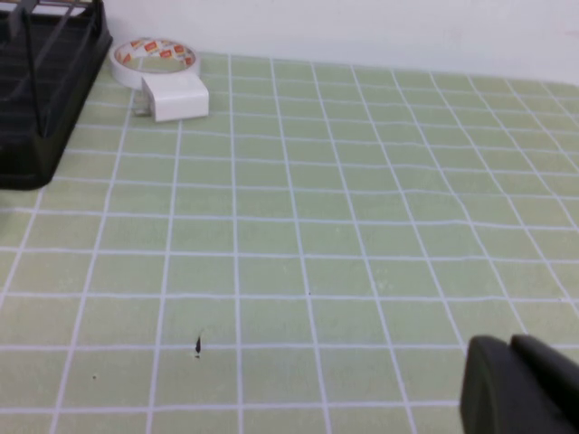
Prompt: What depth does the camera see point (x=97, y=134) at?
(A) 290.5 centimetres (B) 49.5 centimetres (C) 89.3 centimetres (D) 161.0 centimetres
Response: B

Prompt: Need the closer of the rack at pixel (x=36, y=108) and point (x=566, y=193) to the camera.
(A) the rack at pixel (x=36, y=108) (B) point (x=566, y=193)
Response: A

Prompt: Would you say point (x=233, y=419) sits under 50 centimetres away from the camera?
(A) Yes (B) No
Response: A

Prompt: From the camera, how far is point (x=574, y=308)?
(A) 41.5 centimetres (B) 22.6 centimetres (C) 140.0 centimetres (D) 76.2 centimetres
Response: A

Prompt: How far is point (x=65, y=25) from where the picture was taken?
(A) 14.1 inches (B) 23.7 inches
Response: B

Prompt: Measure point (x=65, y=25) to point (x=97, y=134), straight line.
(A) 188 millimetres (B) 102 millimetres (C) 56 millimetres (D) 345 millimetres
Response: A

